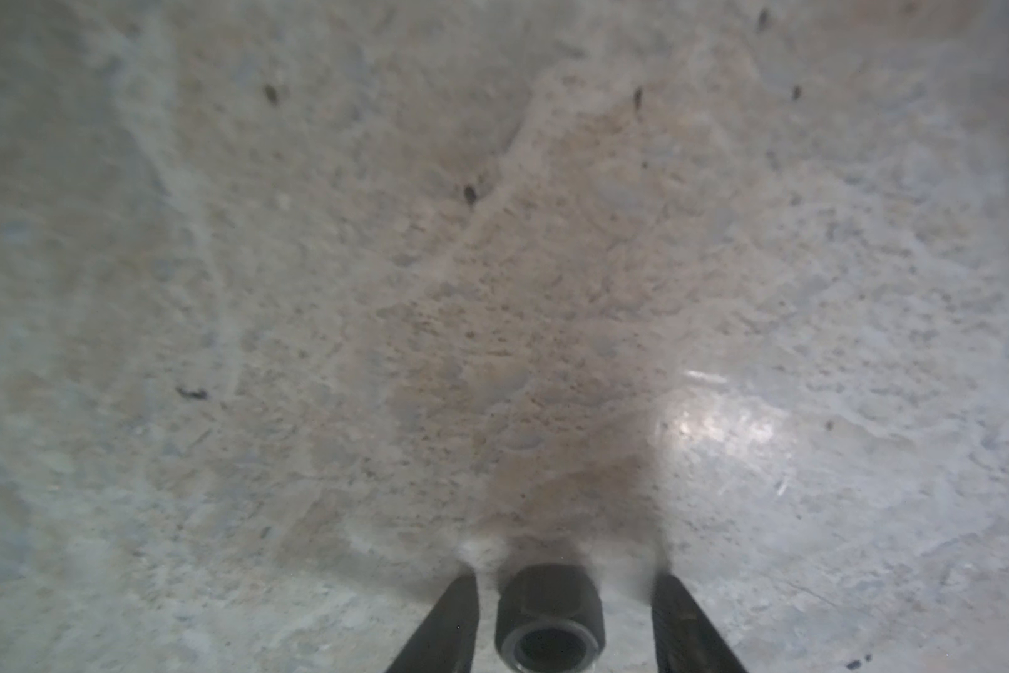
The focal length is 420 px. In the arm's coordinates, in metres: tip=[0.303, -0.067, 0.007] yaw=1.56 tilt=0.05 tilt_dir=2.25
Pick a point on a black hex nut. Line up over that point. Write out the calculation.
Black hex nut: pixel (551, 608)
Where the gripper would land: (562, 601)
Error right in the image ≈ -0.002 m
Error up in the image ≈ 0.009 m
Image right, in the arm's axes = (cos(yaw), sin(yaw)) = (cos(1.56), sin(1.56)) = (0.011, 1.000)
Image up, in the arm's axes = (-sin(yaw), cos(yaw)) = (-1.000, 0.011)
Move = error right × image right + error up × image up = -0.002 × (0.011, 1.000) + 0.009 × (-1.000, 0.011) = (-0.009, -0.002) m
Target = tip + move = (0.303, -0.067) + (-0.009, -0.002) = (0.294, -0.069) m
Distance to move = √((-0.009)² + (-0.002)²) = 0.009 m
Lined up before moving (within 0.02 m)? 0.009 < 0.02, so yes
